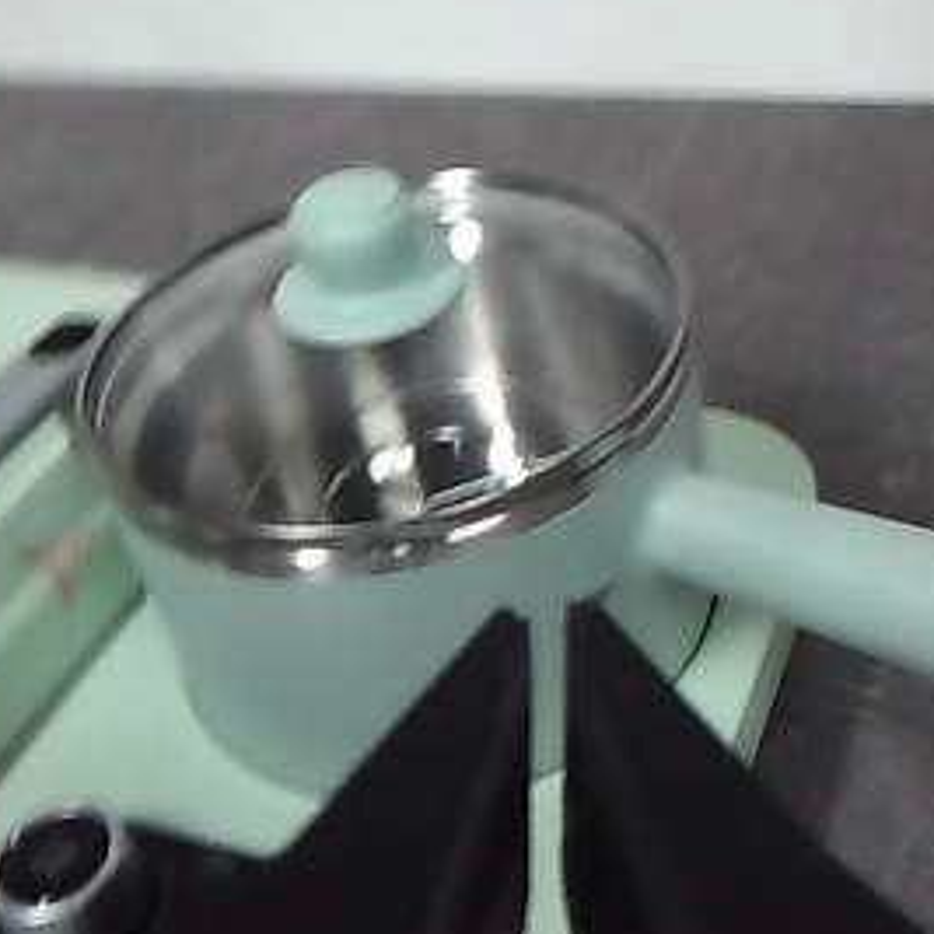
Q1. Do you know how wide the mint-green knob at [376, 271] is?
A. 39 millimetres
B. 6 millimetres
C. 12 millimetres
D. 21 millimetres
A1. A. 39 millimetres

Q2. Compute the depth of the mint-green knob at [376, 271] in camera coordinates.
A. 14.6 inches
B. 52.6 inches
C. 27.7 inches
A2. A. 14.6 inches

